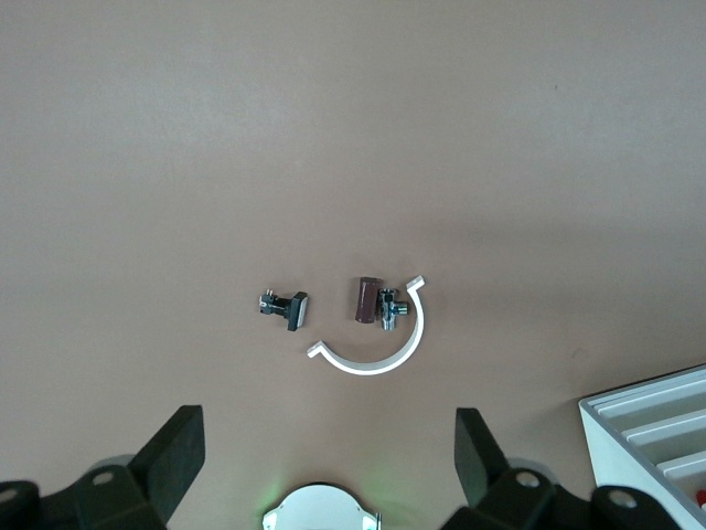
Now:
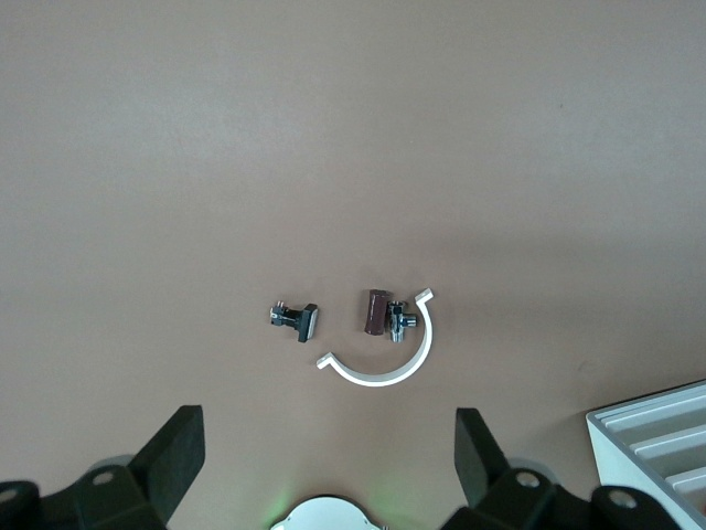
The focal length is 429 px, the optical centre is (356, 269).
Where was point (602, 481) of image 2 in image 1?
[596, 471]
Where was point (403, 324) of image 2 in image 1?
[394, 311]
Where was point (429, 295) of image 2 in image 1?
[421, 282]
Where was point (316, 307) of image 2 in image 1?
[305, 295]
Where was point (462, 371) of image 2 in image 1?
[455, 359]
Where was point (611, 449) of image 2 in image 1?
[603, 436]
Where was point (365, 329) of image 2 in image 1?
[356, 317]
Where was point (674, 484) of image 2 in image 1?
[665, 470]
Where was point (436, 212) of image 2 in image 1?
[427, 198]
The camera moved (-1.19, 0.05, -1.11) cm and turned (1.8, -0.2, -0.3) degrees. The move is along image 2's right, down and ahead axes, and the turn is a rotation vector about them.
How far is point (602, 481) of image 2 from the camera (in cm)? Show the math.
Same point in image 1: (596, 471)
Lens distortion: small
Without the rotation = (596, 471) rotated by (-1.8, 0.2, 0.3) degrees = (601, 489)
Parallax in y = 489 − 481 = 8 px, too small to triangulate
Depth ≈ 66.7 cm
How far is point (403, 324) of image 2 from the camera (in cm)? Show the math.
Same point in image 1: (394, 311)
Lens distortion: small
Without the rotation = (394, 311) rotated by (-1.8, 0.2, 0.3) degrees = (395, 325)
Parallax in x = 395 − 403 = -8 px, too small to triangulate
Depth ≈ 61.4 cm
